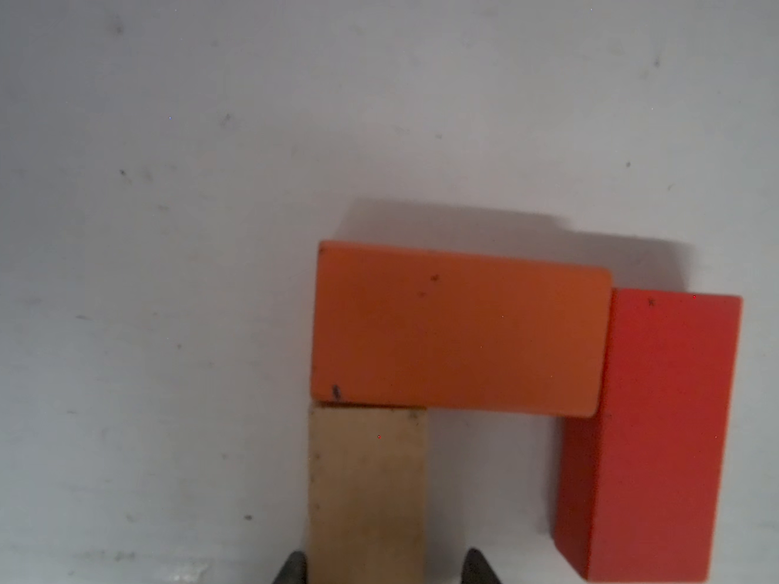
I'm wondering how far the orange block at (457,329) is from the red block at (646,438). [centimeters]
~4.6 cm
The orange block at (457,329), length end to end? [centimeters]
~5.9 cm
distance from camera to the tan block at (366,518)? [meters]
~0.082 m
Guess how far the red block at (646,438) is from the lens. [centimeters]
~8.3 cm
